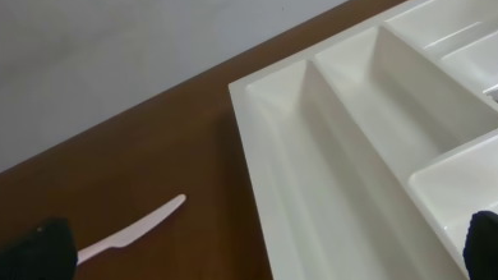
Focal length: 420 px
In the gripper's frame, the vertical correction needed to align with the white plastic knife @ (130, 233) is 8.7 inches down.
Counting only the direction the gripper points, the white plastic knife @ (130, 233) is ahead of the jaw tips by 8.6 inches.
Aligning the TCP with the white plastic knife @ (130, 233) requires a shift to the left.
